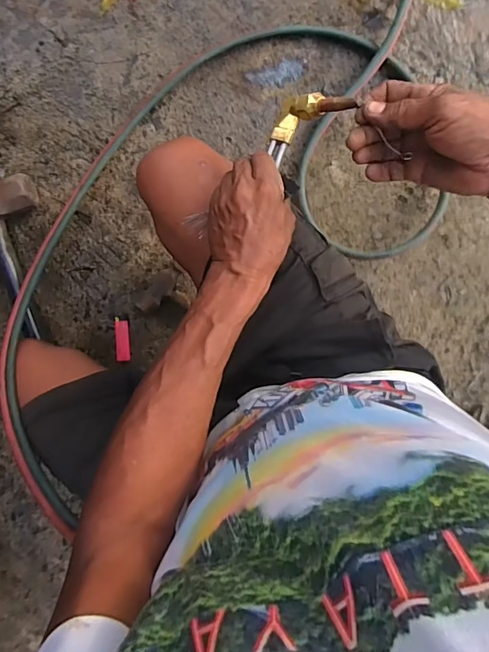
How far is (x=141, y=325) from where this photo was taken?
0.734 metres

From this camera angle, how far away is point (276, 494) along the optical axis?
306mm

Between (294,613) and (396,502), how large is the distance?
0.072m

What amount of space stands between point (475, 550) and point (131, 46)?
29.87 inches

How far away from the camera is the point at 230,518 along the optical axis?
0.315 metres

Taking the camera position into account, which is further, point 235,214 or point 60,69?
point 60,69

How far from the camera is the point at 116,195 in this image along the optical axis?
2.271ft

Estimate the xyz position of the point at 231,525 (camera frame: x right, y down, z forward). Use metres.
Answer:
(-0.013, 0.120, 0.313)

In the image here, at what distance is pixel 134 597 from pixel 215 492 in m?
0.080

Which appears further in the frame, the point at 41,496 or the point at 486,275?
the point at 486,275

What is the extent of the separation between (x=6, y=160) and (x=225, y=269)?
1.668 ft

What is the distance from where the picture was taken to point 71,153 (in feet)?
2.200

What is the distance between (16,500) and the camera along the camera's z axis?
0.749m

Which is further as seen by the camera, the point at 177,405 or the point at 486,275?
the point at 486,275

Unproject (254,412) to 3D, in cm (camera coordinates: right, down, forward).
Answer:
(0.3, 7.1, 43.5)

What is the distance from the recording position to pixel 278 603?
0.820ft

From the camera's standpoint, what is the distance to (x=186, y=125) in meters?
0.686

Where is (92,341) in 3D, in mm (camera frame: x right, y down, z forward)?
(-260, 19, 728)

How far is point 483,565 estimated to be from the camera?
0.221m

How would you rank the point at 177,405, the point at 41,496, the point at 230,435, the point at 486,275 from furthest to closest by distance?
the point at 486,275 > the point at 41,496 > the point at 230,435 > the point at 177,405

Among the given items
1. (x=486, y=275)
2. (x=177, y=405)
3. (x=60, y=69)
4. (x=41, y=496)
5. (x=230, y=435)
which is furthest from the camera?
(x=486, y=275)

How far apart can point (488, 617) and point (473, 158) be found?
297mm
